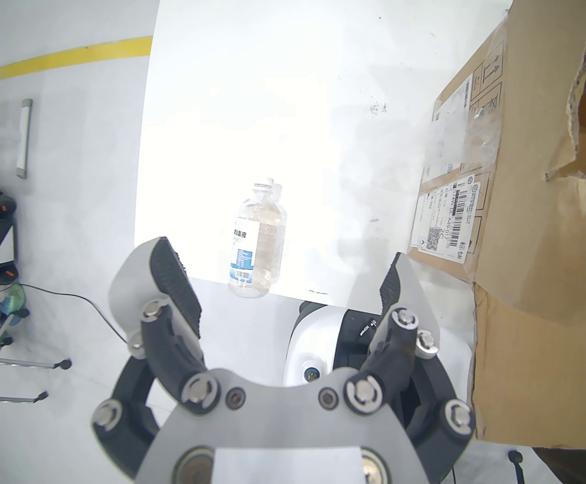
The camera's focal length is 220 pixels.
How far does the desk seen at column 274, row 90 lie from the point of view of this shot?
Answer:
About 34.5 centimetres.
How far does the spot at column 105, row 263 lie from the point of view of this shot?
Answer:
About 115.1 centimetres.
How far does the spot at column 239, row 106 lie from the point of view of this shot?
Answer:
About 35.8 centimetres.
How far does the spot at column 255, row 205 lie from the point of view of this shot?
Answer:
About 31.9 centimetres.
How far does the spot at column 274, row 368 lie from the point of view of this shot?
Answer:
About 102.2 centimetres.
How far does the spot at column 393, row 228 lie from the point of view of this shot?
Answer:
About 33.6 centimetres.
